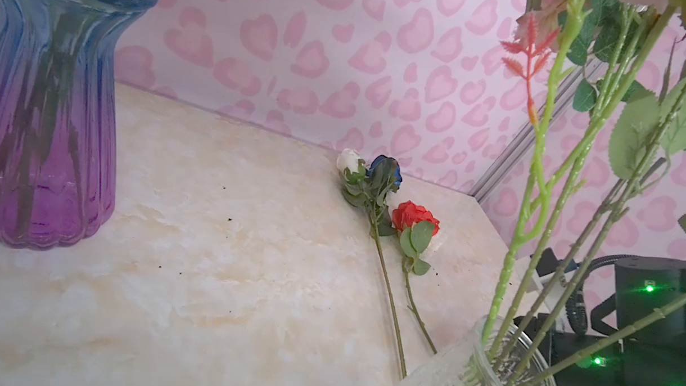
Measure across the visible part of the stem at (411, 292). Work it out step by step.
Physical span ≈ 12.2 cm
Edges: (402, 264), (428, 345)
Span in the image = √((428 - 402)² + (345 - 264)²) = 85 px
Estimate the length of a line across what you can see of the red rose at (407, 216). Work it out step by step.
Physical span ≈ 7.8 cm
Edges: (390, 215), (436, 218)
Span in the image = √((436 - 390)² + (218 - 215)²) = 46 px
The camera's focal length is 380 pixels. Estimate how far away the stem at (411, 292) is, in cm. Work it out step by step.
Distance = focal length · physical span / span in the image = 380 · 12.2 / 85 = 54.5 cm
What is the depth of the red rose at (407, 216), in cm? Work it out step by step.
Distance = focal length · physical span / span in the image = 380 · 7.8 / 46 = 64.4 cm
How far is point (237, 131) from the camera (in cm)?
59.4
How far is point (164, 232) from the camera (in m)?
0.40
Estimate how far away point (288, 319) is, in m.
0.41
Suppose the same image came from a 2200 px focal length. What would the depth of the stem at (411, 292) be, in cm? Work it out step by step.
Distance = focal length · physical span / span in the image = 2200 · 12.2 / 85 = 315.8 cm
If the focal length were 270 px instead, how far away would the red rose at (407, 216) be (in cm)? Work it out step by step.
Distance = focal length · physical span / span in the image = 270 · 7.8 / 46 = 45.8 cm
